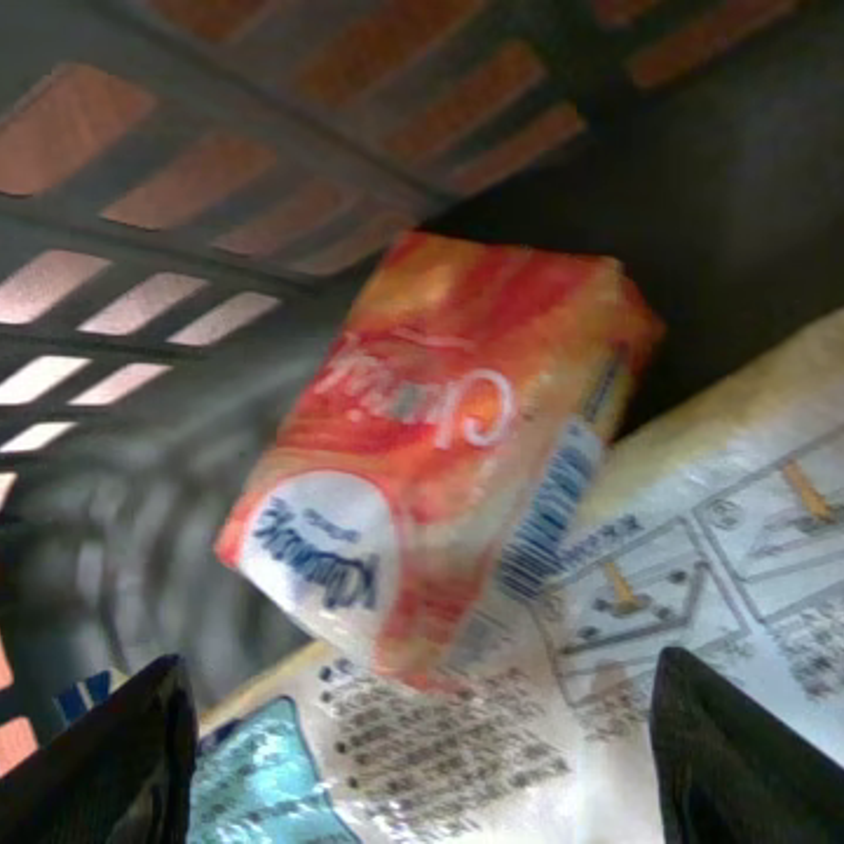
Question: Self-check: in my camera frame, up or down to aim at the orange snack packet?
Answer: Needs to go up.

